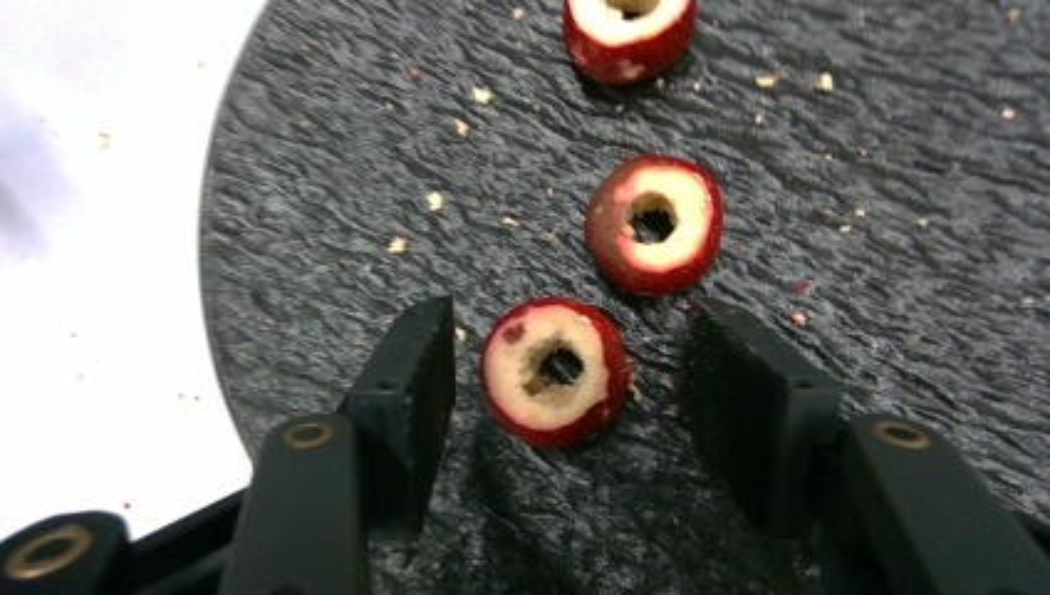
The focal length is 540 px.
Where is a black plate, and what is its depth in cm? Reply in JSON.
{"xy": [885, 177], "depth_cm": 11.5}
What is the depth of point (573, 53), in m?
0.12
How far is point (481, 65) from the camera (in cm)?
13.7
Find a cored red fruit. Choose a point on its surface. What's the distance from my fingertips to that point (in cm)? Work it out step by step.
Where the fingertips would meet: at (566, 328), depth ≈ 11.2 cm
Cored red fruit: at (555, 360), depth ≈ 11.4 cm
Ahead = object depth - fingertip depth = 11.4 - 11.2 = 0.2 cm
Right of the fingertips ≈ -0.2 cm
Down from the fingertips ≈ 0.7 cm
Distance = sqrt(ahead^2 + right^2 + down^2) = sqrt(0.2^2 + (-0.2)^2 + 0.7^2) = 0.8 cm
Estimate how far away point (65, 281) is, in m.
0.17
